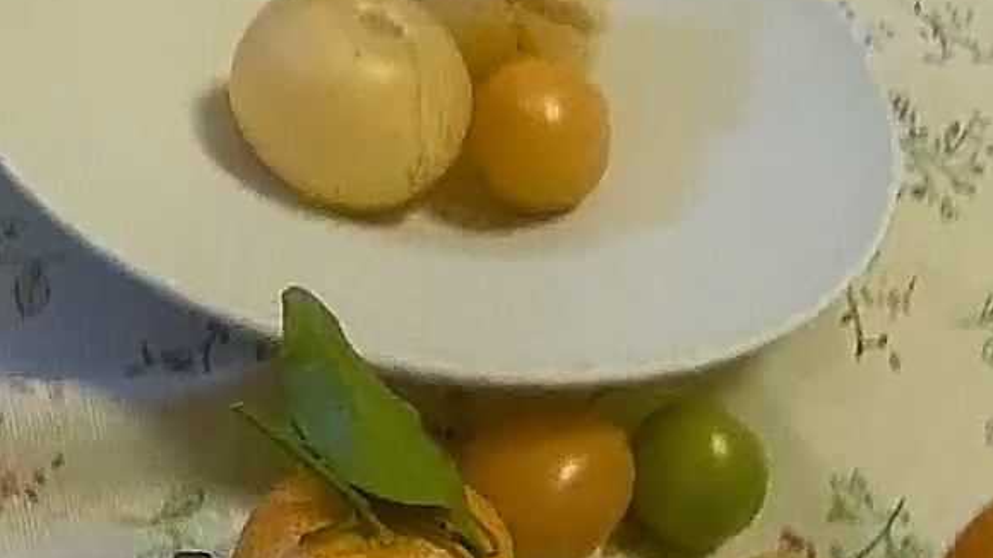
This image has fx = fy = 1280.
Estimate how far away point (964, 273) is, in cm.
29.4
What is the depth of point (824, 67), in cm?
29.0
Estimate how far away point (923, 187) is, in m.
0.320
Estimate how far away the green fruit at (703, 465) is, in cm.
23.6
